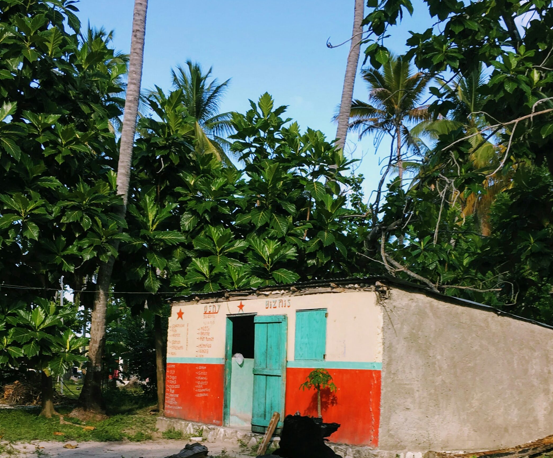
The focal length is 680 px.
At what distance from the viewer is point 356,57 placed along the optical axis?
60.9ft

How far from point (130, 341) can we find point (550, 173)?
1266 centimetres

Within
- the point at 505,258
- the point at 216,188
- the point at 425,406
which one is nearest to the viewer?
the point at 425,406

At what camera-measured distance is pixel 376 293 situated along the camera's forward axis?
9255 mm

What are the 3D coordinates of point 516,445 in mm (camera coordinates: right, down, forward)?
(3782, 3413, 10709)

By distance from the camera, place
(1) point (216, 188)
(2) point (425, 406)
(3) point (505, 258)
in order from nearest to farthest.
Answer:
(2) point (425, 406), (3) point (505, 258), (1) point (216, 188)

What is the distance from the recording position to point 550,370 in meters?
11.5

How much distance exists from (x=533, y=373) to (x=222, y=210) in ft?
25.4

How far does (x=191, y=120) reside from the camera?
16026mm

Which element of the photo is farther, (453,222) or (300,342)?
(453,222)

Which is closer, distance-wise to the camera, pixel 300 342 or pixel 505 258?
pixel 300 342

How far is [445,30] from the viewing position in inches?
439

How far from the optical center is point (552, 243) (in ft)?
40.8

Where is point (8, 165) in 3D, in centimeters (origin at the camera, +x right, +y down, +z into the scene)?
(-509, -121, 1305)

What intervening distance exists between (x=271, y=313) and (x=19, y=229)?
5.79 meters

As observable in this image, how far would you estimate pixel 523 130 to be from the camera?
400 inches

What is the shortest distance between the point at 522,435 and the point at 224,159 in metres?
20.7

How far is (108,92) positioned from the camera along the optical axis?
15.4 m

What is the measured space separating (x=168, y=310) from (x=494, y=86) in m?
8.93

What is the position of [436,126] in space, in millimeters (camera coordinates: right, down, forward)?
(6365, -4088, 27051)

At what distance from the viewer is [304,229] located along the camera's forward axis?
15.3 metres

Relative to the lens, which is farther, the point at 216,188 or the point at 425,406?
the point at 216,188

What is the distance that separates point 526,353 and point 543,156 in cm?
368
